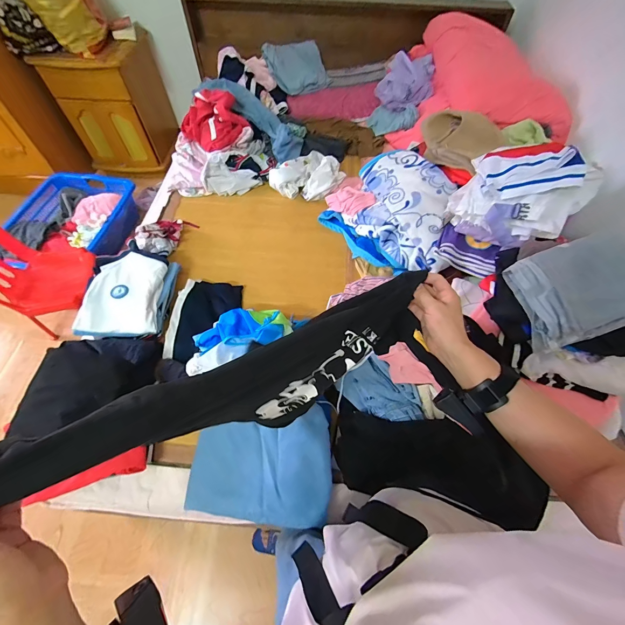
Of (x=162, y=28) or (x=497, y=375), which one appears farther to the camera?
(x=162, y=28)

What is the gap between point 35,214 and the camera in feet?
5.235

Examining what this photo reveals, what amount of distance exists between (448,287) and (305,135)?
3.724 feet

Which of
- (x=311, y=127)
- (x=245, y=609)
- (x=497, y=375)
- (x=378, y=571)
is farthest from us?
(x=311, y=127)

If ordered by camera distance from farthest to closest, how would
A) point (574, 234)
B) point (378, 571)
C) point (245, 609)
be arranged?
point (574, 234) → point (245, 609) → point (378, 571)

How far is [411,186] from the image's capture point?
966 mm

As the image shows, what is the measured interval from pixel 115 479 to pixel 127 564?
598mm

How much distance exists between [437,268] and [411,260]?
80 millimetres

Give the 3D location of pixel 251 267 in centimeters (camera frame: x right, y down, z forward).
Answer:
(-20.7, -15.4, 104.2)

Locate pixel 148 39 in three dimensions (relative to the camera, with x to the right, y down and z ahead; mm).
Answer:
(-917, -1533, 1708)

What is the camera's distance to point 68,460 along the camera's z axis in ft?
0.824

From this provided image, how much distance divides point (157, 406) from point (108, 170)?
2.329 metres

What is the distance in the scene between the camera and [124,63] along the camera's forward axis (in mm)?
1506

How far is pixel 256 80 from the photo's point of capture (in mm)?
1408

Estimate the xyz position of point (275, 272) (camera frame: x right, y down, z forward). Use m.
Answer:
(-0.125, -0.134, 1.031)

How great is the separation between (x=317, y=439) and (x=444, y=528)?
1.250 ft

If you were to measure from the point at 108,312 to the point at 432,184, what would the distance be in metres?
1.022

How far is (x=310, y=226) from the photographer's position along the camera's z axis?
3.771 ft

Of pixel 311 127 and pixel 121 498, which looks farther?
pixel 311 127

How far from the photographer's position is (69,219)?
1.621 m

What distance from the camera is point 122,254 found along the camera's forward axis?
96.2 cm

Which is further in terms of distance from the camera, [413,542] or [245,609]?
[245,609]

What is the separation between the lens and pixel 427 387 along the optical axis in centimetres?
67.0
